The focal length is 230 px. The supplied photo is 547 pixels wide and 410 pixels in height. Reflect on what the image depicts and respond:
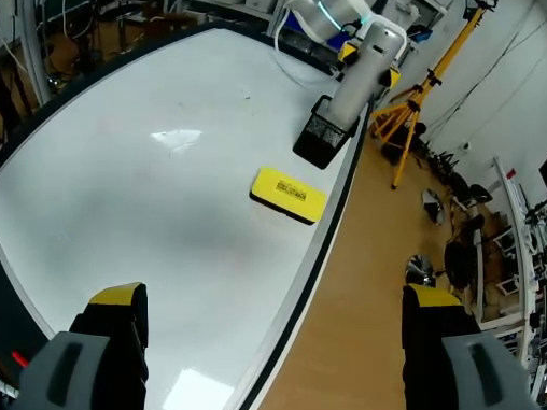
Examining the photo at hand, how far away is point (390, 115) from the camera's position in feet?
5.479

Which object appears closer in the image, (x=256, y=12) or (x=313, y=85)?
(x=313, y=85)

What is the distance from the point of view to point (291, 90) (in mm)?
511

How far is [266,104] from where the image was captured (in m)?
0.453

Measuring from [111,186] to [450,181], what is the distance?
209.7 centimetres

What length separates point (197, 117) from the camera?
38.2 centimetres

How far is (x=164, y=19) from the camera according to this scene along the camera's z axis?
1.454 meters

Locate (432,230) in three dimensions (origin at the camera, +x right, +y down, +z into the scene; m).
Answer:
(1.376, 0.248, 1.617)

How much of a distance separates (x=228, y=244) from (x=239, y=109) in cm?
27.6

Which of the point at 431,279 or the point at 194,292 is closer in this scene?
the point at 194,292

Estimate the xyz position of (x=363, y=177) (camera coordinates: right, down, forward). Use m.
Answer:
(0.684, -0.207, 1.626)

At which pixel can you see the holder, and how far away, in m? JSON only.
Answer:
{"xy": [322, 137], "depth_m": 0.362}

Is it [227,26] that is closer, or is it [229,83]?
[229,83]

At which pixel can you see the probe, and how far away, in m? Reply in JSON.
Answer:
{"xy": [365, 68], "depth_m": 0.244}

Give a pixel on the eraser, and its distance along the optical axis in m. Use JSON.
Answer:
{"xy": [290, 195], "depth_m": 0.329}

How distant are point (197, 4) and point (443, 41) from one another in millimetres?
2544

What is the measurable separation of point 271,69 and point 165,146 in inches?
15.12

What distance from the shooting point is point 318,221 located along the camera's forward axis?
0.354 m

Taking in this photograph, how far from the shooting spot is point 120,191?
27.7 centimetres

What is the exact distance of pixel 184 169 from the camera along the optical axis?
1.069 ft
